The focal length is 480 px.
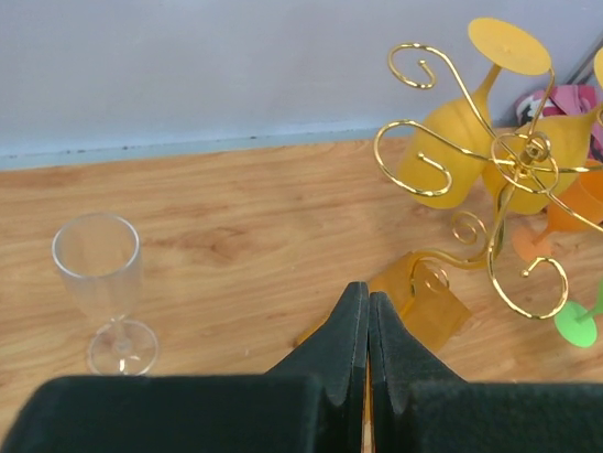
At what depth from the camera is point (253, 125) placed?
0.72 m

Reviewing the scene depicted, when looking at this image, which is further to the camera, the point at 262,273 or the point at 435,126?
the point at 262,273

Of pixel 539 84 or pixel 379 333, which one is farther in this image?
pixel 539 84

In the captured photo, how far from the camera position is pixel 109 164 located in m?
0.64

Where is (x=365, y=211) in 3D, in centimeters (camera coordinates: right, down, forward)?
(9.5, -2.2, 68.8)

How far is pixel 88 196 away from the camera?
610 millimetres

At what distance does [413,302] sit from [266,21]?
0.39 m

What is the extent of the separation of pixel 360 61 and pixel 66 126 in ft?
1.28

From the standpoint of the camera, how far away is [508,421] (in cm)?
3.1

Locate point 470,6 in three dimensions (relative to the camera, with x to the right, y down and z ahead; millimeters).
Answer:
(240, -314, 654)

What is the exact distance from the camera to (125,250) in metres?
0.38

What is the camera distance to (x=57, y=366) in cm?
49.5

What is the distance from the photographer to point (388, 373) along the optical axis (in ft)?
0.26

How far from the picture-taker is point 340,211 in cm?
67.9

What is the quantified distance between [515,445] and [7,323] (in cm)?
57.3

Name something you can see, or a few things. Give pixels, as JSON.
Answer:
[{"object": "clear wine glass", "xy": [103, 267]}]

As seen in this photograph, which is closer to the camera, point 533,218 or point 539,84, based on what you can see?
point 533,218

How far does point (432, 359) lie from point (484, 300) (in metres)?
0.61
